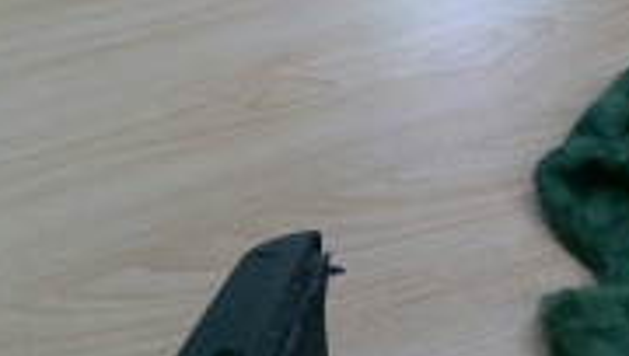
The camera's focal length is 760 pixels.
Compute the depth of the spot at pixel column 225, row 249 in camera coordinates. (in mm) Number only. 240
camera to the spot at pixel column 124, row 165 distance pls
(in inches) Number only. 10.4
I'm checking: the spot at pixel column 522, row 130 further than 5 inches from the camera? yep
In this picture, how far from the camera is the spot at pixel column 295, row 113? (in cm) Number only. 27.7
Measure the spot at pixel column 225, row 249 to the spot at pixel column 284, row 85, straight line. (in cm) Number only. 7.5
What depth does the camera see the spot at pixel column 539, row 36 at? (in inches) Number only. 11.9
